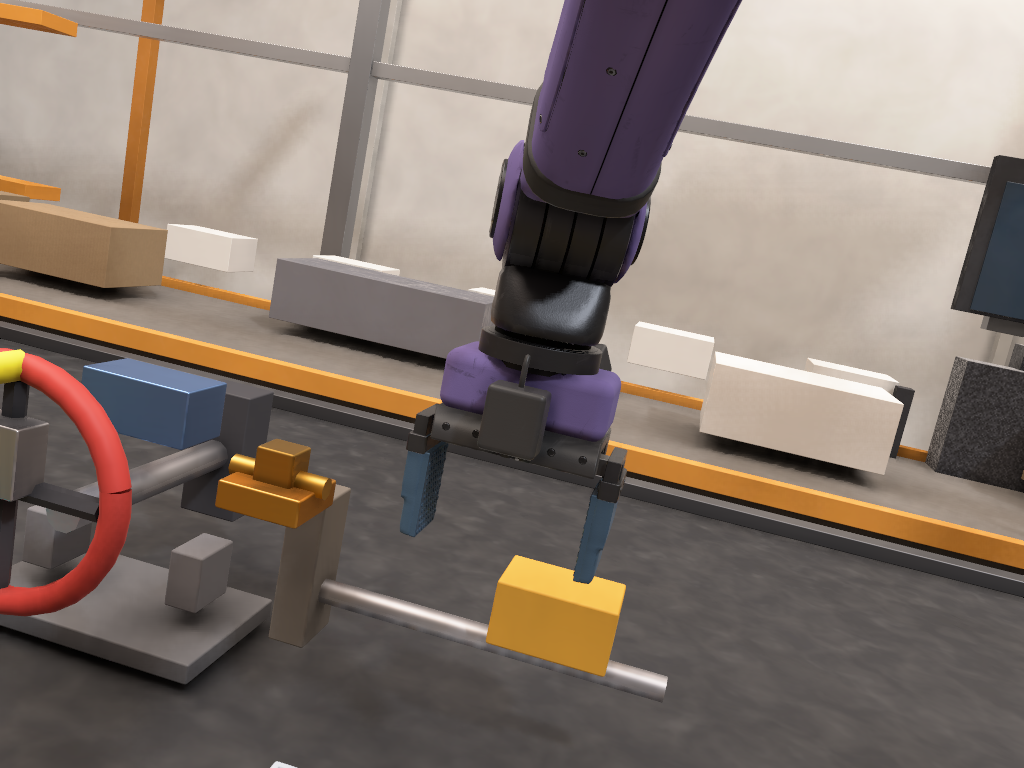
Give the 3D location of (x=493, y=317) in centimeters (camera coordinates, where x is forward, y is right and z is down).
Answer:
(48.6, -1.0, -3.7)

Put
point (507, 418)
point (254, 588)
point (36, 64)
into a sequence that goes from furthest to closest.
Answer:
1. point (36, 64)
2. point (254, 588)
3. point (507, 418)

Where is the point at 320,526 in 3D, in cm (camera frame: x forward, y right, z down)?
(67.1, -14.5, 10.8)

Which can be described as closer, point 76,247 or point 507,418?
point 507,418

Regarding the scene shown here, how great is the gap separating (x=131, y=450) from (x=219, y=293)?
1.954 m

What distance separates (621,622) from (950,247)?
11.408 feet

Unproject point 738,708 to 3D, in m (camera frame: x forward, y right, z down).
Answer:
(0.857, 0.219, 0.314)

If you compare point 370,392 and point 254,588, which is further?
point 370,392

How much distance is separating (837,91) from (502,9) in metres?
1.560

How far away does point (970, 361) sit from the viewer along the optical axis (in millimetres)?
2480

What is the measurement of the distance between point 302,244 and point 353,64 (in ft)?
5.190

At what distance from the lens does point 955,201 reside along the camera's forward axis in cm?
382.5

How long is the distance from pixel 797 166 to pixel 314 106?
232.8cm

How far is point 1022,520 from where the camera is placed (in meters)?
2.145

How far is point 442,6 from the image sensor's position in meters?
4.183

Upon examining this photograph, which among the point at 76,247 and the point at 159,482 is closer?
the point at 159,482

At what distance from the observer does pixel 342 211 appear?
123.48 inches

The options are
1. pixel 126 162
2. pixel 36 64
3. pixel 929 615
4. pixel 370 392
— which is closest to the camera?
pixel 929 615

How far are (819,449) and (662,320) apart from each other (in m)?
2.045

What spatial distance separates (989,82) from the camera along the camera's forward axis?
147.04 inches

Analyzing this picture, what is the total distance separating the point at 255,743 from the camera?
660 millimetres

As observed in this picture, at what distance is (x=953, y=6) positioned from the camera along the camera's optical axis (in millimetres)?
3725

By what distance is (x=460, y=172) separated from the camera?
4272 millimetres
